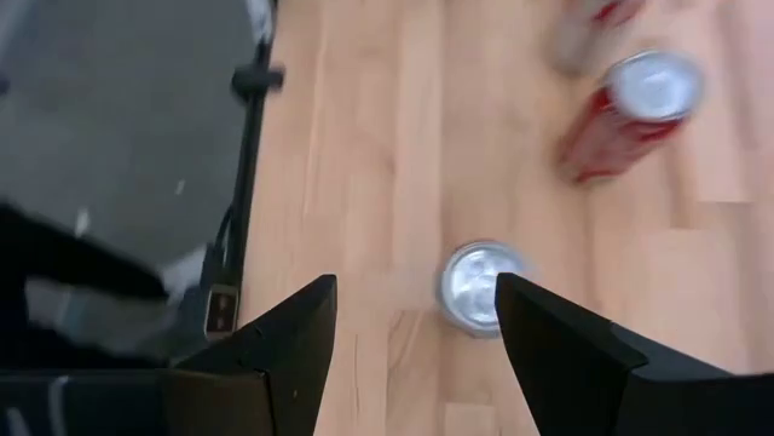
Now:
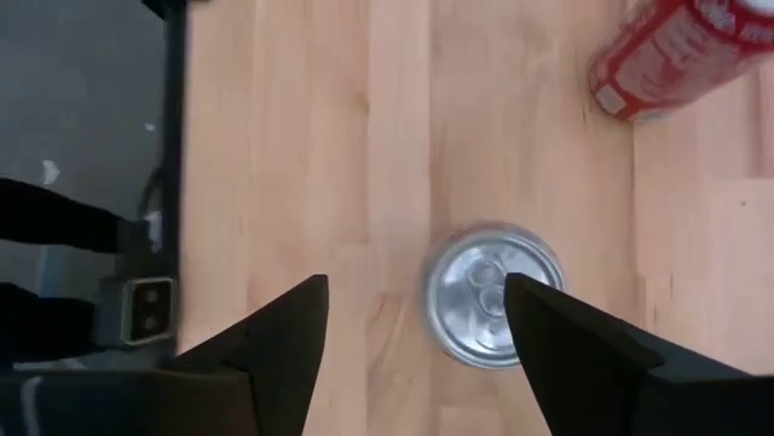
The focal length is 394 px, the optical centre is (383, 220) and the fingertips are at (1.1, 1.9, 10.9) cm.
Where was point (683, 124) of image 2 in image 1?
[623, 187]
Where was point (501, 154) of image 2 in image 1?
[494, 205]
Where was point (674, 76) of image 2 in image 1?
[604, 154]
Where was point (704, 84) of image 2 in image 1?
[623, 160]
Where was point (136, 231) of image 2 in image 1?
[215, 251]
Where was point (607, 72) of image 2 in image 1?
[567, 149]
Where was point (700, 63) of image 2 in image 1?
[617, 147]
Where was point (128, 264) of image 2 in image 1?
[208, 277]
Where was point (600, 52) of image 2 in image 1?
[562, 137]
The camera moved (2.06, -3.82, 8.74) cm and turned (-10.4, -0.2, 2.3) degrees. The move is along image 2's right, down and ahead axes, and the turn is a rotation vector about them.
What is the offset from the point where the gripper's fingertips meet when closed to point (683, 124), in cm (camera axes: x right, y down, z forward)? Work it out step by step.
In image 1: (623, 187)
Lens distortion: small
With the camera's turn undone = (623, 187) rotated by (10.4, 0.2, -2.3) degrees = (630, 103)
Parallax in x = 630 - 683 = -53 px
Pixels from centre = 630 - 383 = 247 px
Depth = (focal length * move right - pixels from centre * move ahead) / parallax = (394 * 2.06 - 247 * 8.74) / (-53) = (811.64 - 2158.78) / (-53) = -1347.14 / (-53) = 25.4 cm
Right of the camera: about 19.6 cm
Down from the camera: about -6.3 cm
Offset = (right, down, depth) - fingertips = (19.6, -6.3, 25.4) - (1.1, 1.9, 10.9) = (18.5, -8.2, 14.5) cm
Between the fingers? no
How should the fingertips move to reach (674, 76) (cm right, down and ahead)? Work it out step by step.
In image 1: (604, 154)
Lens distortion: small
With the camera's turn undone = (604, 154) rotated by (10.4, 0.2, -2.3) degrees = (613, 68)
Parallax in x = 613 - 674 = -61 px
Pixels from centre = 613 - 383 = 230 px
Depth = (focal length * move right - pixels from centre * move ahead) / parallax = (394 * 2.06 - 230 * 8.74) / (-61) = (811.64 - 2010.2) / (-61) = -1198.56 / (-61) = 19.6 cm
Right of the camera: about 14.6 cm
Down from the camera: about -7.3 cm
Offset = (right, down, depth) - fingertips = (14.6, -7.3, 19.6) - (1.1, 1.9, 10.9) = (13.5, -9.2, 8.7) cm
Between the fingers? no
